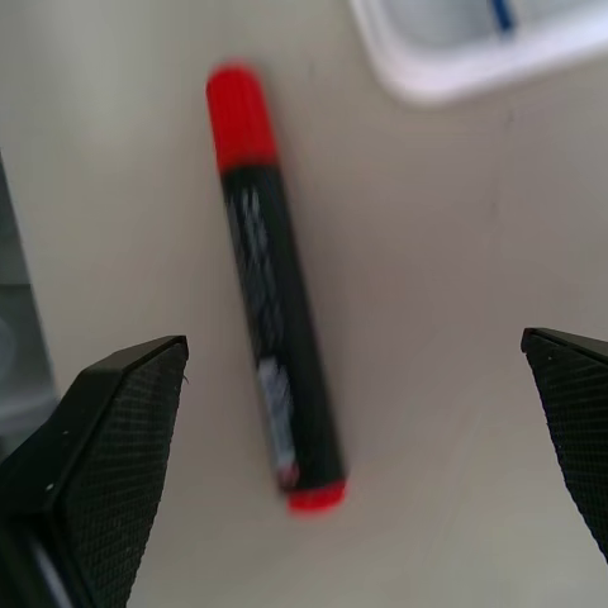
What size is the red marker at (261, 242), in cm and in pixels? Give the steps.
Actual span ≈ 14.7 cm
Edges: (224, 66), (318, 509)
Span in the image = sqrt((318 - 224)^2 + (509 - 66)^2) = 453 px
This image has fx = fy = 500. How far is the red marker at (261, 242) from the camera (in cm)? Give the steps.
Depth = focal length * actual span / span in the image = 500 * 14.7 / 453 = 16.2 cm
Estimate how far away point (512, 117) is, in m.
0.16
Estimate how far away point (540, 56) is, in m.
0.15
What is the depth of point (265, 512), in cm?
15.6
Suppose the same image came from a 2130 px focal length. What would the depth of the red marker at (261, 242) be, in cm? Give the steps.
Depth = focal length * actual span / span in the image = 2130 * 14.7 / 453 = 69.1 cm
